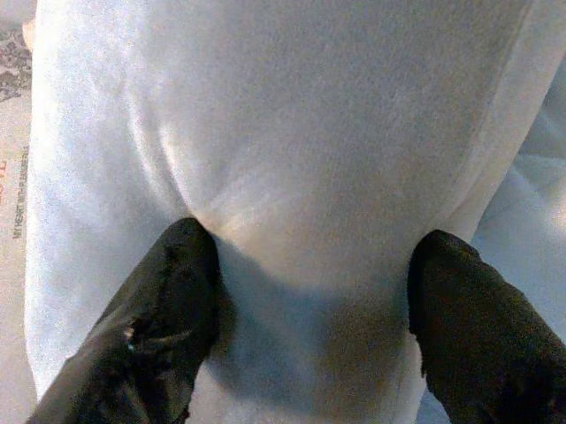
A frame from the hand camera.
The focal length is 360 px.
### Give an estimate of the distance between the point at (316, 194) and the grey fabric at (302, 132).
About 0.5 inches.

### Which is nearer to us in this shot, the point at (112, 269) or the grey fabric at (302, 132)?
The grey fabric at (302, 132).

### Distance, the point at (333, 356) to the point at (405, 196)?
About 1.6 inches.

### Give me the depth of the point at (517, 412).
About 2.3 inches.

